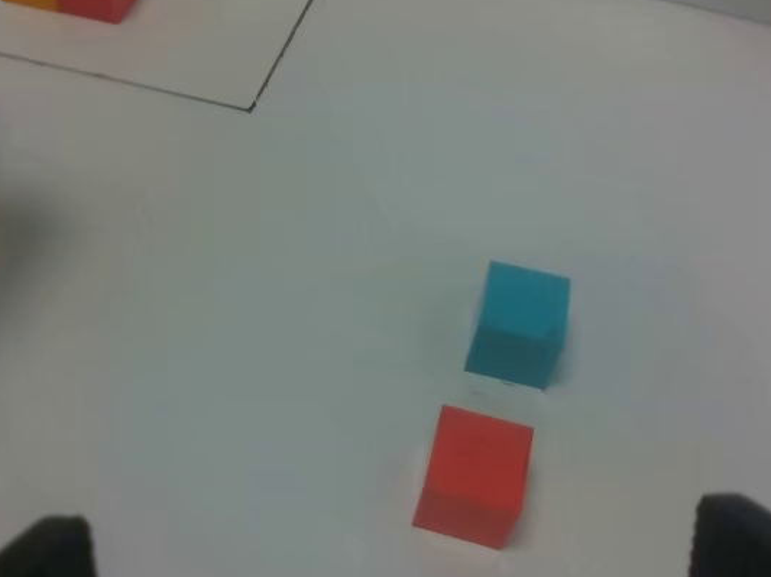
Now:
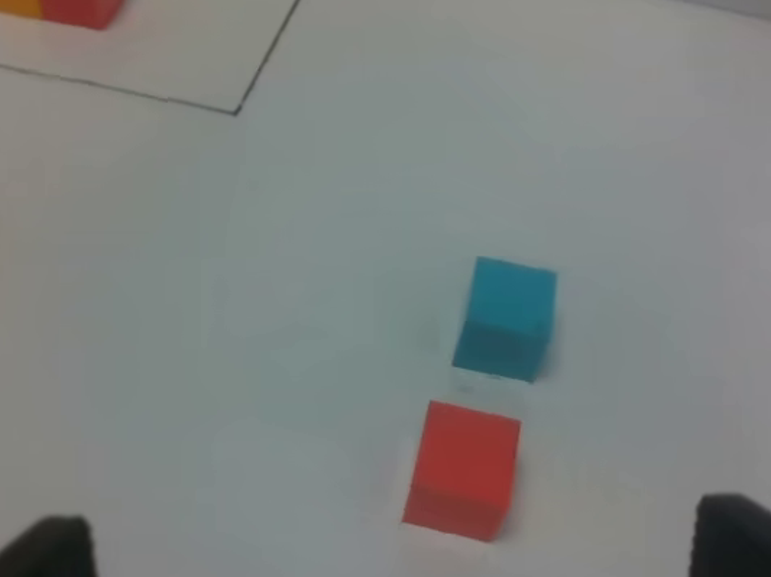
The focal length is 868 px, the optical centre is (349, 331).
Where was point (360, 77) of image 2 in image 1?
[375, 77]
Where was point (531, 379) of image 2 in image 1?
[544, 386]
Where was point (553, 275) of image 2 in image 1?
[566, 281]
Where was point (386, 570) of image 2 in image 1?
[395, 575]
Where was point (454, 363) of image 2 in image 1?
[467, 369]
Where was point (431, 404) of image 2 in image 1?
[444, 408]
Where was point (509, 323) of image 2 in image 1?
[523, 329]
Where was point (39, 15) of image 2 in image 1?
[55, 7]
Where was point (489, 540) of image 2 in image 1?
[499, 547]
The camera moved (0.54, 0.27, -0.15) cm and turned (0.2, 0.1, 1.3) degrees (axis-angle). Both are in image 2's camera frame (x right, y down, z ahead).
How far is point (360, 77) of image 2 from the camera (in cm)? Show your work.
Same point in image 1: (375, 77)
Lens distortion: small
Without the rotation = (375, 77) rotated by (-0.2, -0.1, -1.3) degrees = (368, 80)
Disparity in x = 368 − 360 = 8 px, too small to triangulate
Estimated depth ≈ 58.0 cm
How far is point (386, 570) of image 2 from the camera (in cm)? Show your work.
Same point in image 1: (395, 575)
Lens distortion: small
Without the rotation = (395, 575) rotated by (-0.2, -0.1, -1.3) degrees = (399, 577)
Disparity in x = 399 − 386 = 13 px
Pixels from centre = 399 − 349 = 50 px
Depth = (focal length × move right − pixels from centre × move ahead) ÷ disparity = (868 × 0.54 − 50 × (-0.15)) ÷ 13 = (468.72 − (-7.5)) ÷ 13 = 476.22 ÷ 13 = 36.6 cm
